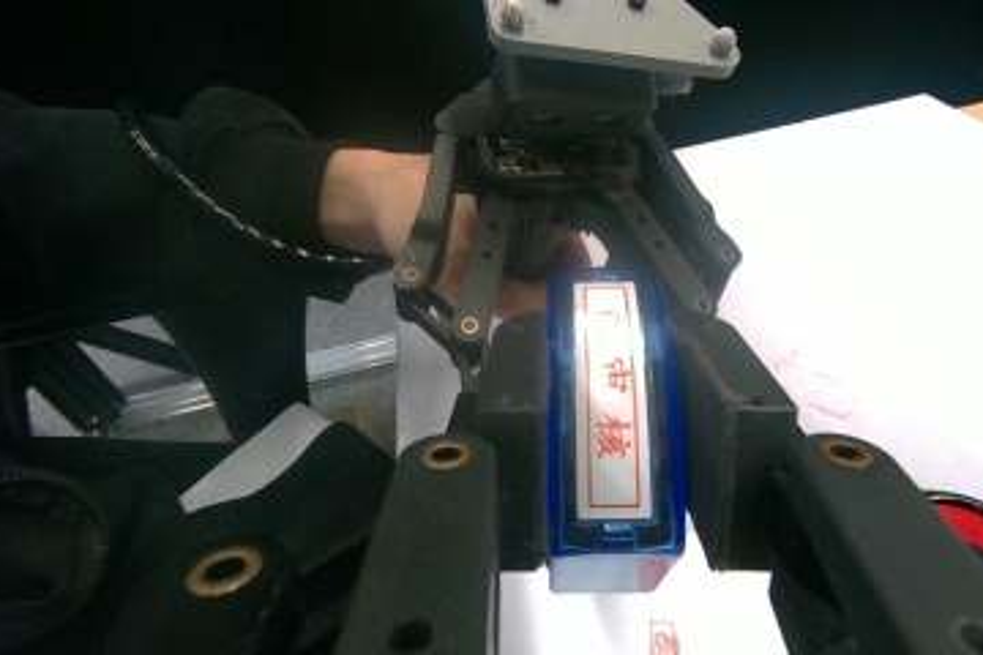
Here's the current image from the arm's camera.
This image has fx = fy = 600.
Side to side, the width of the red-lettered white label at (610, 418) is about 1.0 cm.
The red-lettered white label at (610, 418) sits 8.6 cm from the camera.
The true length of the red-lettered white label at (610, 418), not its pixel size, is 3.7 cm.
